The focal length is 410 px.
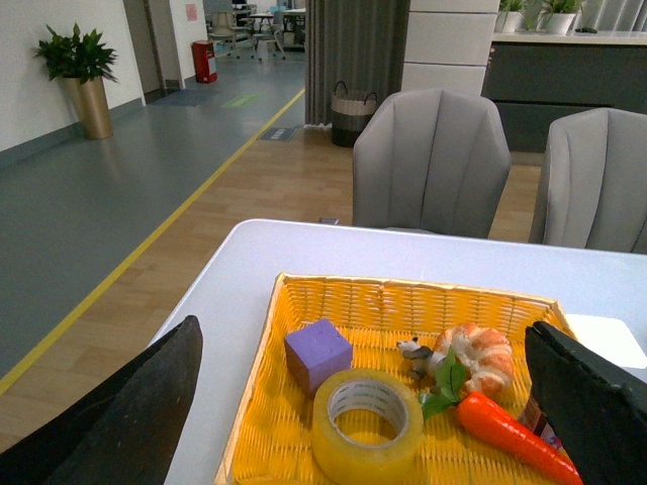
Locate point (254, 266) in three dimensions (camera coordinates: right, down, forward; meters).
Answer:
(-0.125, 0.033, 0.736)

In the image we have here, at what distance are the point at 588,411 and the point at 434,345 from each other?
482mm

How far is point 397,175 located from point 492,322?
0.616m

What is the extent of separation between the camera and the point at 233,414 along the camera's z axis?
457 millimetres

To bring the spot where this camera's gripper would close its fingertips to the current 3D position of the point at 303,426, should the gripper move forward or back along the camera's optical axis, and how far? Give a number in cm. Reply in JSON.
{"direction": "forward", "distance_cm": 33.3}

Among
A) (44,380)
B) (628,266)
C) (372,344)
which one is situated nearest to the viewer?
(372,344)

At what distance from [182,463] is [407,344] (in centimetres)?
28.3

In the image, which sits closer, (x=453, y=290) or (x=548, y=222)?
(x=453, y=290)

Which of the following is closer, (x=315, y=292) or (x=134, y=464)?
(x=134, y=464)

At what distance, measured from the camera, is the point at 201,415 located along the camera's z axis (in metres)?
0.456

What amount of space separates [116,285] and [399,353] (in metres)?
1.726

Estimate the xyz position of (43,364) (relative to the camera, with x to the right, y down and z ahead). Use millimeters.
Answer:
(-1037, 432, 1483)

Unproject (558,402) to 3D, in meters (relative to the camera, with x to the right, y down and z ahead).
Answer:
(0.051, 0.034, 0.087)

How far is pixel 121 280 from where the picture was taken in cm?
191.2

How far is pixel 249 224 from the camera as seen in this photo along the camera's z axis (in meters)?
0.871

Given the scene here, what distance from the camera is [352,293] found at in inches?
21.68

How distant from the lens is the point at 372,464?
355 millimetres

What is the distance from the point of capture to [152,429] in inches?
3.04

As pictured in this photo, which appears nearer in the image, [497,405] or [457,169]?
[497,405]

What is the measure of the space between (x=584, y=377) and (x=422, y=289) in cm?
47.5

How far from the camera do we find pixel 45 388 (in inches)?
54.74

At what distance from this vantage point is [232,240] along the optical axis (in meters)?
0.811

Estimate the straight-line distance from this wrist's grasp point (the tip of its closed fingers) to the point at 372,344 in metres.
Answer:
0.456

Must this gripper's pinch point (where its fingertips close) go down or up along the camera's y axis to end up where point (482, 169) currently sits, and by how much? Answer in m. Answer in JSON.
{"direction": "up", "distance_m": 0.216}

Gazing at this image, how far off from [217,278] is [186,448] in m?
0.324

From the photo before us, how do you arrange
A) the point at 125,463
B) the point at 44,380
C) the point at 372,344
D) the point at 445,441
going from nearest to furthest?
the point at 125,463, the point at 445,441, the point at 372,344, the point at 44,380

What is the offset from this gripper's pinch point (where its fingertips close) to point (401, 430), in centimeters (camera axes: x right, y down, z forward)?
(6.9, 15.9, 29.4)
